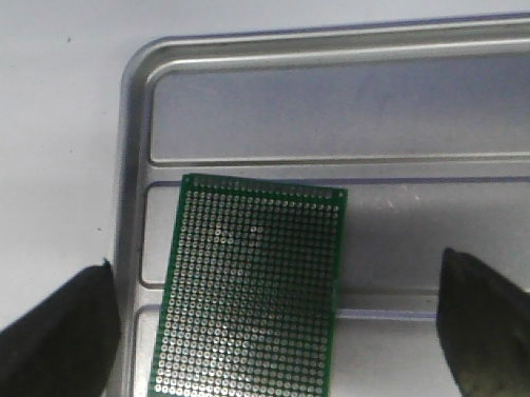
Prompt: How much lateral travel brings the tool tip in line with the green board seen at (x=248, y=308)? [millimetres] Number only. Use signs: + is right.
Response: -10

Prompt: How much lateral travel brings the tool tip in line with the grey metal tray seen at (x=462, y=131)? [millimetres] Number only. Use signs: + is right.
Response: 63

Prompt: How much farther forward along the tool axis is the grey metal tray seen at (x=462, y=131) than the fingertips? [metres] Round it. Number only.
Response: 0.07

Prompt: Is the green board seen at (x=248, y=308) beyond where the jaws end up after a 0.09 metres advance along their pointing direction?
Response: No

